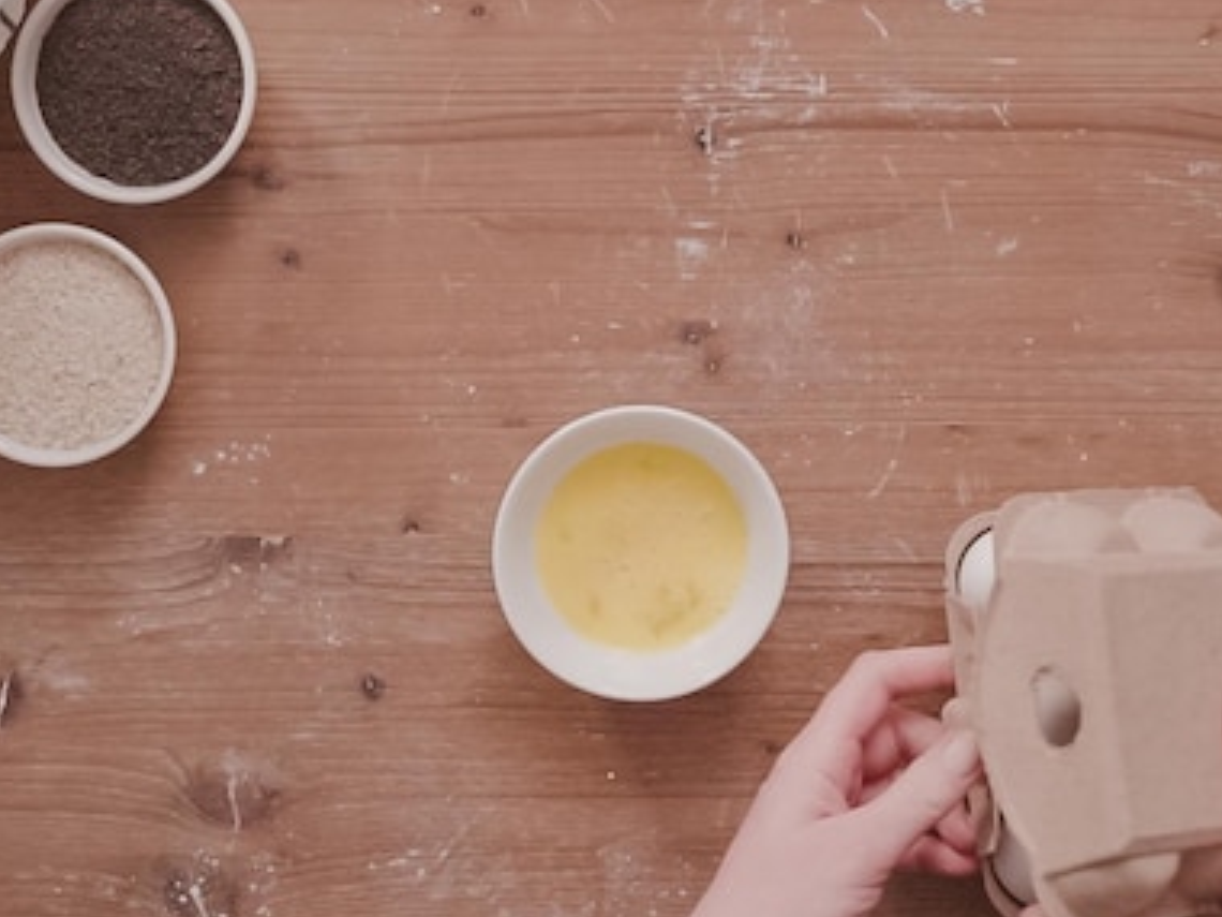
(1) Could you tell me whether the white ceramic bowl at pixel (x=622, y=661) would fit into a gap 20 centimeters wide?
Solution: yes
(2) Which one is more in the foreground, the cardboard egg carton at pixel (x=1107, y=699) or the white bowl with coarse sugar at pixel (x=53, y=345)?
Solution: the cardboard egg carton
